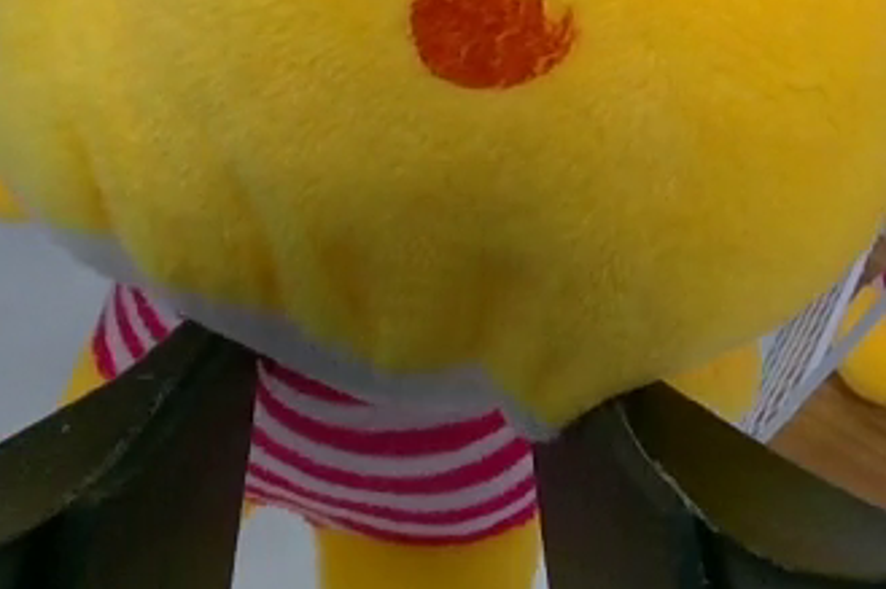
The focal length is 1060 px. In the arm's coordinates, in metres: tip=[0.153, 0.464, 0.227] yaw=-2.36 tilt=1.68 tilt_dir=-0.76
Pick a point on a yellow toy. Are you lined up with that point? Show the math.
Yellow toy: pixel (437, 14)
Where the gripper would land, going straight down: (390, 315)
Gap right in the image ≈ -0.011 m (measured in the arm's xy plane; from this camera angle, the point appears right of the landing spot)
Gap up in the image ≈ -0.022 m (measured in the arm's xy plane; from this camera angle, the point appears above the landing spot)
Image right, in the arm's axes = (cos(yaw), sin(yaw)) = (cos(-2.36), sin(-2.36)) = (-0.710, -0.704)
Image up, in the arm's axes = (-sin(yaw), cos(yaw)) = (0.704, -0.710)
Move = gap right × image right + gap up × image up = -0.011 × (-0.710, -0.704) + (-0.022) × (0.704, -0.710) = (-0.008, 0.023) m
Goal = tip + move = (0.153, 0.464) + (-0.008, 0.023) = (0.145, 0.487) m
Length of the move = √((-0.008)² + 0.023²) = 0.024 m
Lined up (within 0.02 m)? 0.024 ≥ 0.02, so no
